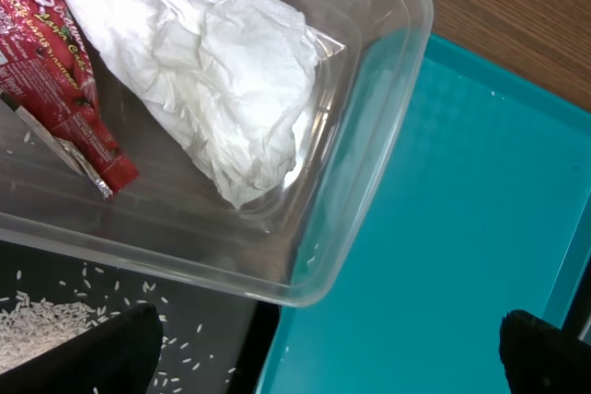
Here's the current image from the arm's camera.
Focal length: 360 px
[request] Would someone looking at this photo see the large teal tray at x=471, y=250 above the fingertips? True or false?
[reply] True
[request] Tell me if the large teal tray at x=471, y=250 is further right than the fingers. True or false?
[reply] True
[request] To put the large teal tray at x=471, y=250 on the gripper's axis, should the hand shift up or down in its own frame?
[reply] Down
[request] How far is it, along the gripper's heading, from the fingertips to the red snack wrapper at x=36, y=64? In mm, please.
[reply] 134 mm
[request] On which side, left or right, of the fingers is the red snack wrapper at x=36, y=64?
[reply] Left
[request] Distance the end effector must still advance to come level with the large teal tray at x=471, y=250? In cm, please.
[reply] 21.6 cm
